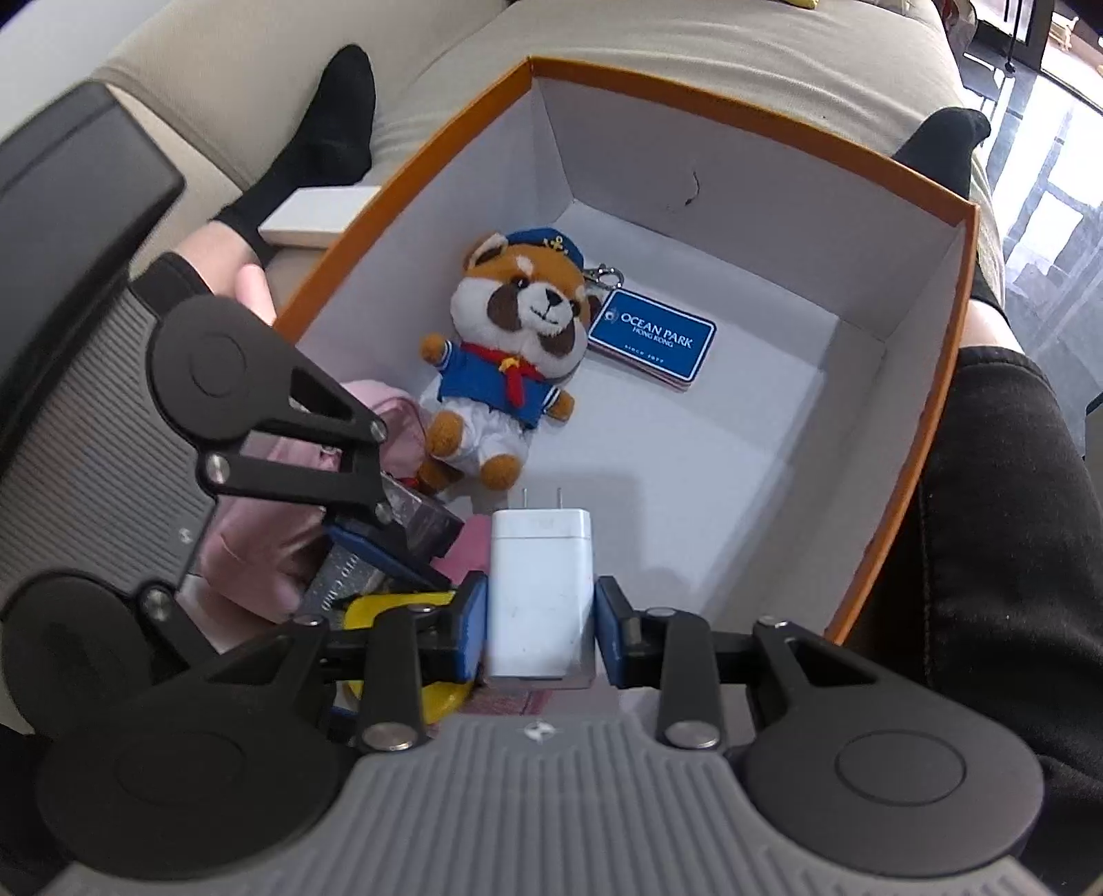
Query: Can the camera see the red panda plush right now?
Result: Yes.
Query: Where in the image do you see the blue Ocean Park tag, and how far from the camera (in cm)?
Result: column 652, row 341, 25 cm
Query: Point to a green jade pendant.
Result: Not in the image.
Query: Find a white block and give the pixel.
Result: column 318, row 218
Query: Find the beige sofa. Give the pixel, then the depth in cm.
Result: column 620, row 34, 39 cm
